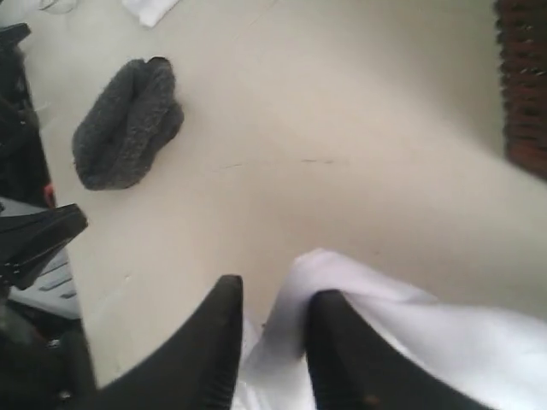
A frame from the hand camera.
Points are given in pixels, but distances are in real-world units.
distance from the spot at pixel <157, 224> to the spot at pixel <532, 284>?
43.7 centimetres
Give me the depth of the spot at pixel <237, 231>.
50.5 centimetres
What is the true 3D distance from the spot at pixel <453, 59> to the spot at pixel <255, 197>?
28.3 centimetres
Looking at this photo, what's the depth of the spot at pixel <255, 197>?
52.1 centimetres
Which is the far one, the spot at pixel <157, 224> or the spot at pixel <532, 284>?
the spot at pixel <157, 224>
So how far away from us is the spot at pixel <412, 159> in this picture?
44.5 centimetres
